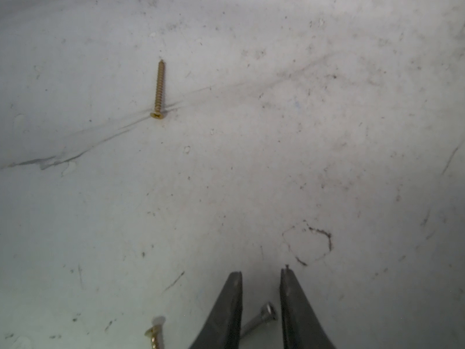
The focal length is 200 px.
Q1. Can you tell me how I should move the hand, sideways, vertically and forward or back, to get to the brass screw at column 155, row 336? Round it. Tell me briefly.
A1. About 5 cm to the left, 3 cm down and 1 cm back.

Q2. How far the fingers are from the silver screw at column 263, row 317? Round it. Tell me briefly.
A2. That's about 2 cm.

